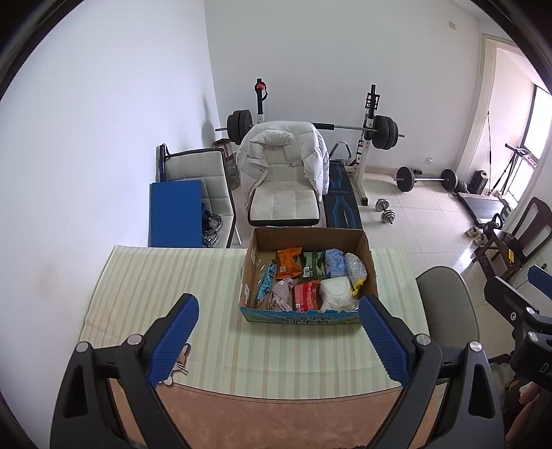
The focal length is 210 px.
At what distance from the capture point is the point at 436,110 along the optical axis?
1.550 meters

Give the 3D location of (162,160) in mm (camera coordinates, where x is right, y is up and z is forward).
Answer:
(-657, 418, 1020)

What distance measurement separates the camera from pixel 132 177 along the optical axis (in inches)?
32.28

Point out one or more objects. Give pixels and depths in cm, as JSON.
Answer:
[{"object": "cardboard box", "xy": [307, 316], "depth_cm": 46.6}]

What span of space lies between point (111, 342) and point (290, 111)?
85.99 inches

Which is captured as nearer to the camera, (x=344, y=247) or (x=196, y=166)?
(x=344, y=247)

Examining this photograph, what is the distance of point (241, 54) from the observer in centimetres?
139.7

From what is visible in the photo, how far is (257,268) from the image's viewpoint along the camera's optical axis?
64.9cm

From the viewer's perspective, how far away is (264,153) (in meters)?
1.334

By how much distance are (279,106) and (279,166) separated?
87.8cm

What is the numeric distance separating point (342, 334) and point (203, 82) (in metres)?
2.001

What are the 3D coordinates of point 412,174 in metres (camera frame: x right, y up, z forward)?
(1.427, 0.637, 1.872)

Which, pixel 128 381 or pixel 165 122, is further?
pixel 165 122

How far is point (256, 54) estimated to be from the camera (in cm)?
140.0

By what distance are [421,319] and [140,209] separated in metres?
1.267

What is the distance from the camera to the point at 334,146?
2002 mm

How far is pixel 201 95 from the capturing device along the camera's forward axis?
4.703ft

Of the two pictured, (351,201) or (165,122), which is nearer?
(165,122)
